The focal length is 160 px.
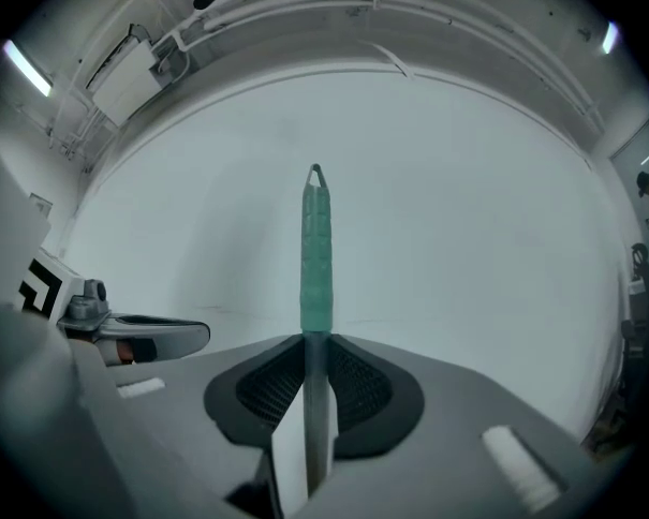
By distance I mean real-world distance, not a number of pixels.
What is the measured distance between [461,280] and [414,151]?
0.319 metres

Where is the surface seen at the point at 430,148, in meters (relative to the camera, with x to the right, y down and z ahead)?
(0.278, -0.289, 0.331)

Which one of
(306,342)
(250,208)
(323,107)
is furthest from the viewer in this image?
(323,107)

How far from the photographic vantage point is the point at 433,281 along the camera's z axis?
0.849 feet

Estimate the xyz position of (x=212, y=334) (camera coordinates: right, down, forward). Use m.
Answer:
(-0.226, 0.152, 0.274)

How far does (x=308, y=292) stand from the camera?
0.102 meters

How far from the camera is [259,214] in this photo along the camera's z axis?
0.325m

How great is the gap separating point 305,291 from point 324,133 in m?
0.445

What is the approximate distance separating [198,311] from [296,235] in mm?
268

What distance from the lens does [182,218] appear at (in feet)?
1.158

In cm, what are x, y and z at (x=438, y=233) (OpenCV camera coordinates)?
(22.2, -5.1, 27.8)

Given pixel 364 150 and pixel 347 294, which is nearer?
pixel 347 294

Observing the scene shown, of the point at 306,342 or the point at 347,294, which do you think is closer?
the point at 306,342

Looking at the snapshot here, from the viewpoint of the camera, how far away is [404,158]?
32.7 centimetres

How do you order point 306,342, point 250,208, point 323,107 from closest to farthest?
1. point 306,342
2. point 250,208
3. point 323,107

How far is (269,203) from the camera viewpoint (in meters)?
0.329

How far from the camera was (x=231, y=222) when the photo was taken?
32.8cm

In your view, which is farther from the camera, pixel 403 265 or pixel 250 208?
pixel 250 208

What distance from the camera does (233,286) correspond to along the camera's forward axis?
0.293 m

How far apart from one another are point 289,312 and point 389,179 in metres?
0.336

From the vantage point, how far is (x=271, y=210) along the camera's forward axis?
0.324 metres

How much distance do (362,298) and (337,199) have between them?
0.196 meters

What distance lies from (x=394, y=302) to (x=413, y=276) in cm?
5.9
